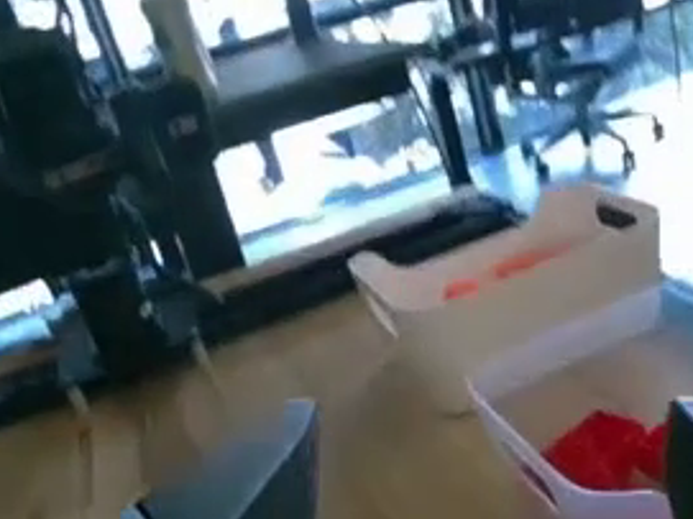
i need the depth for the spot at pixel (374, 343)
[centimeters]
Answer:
66.5
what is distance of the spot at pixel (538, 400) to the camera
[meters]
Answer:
0.521
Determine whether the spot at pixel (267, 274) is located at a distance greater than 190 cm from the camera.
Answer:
No.
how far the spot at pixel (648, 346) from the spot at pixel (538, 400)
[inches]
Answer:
3.5
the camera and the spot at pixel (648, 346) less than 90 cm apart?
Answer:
Yes.
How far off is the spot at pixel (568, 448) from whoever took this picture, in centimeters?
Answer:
41.0
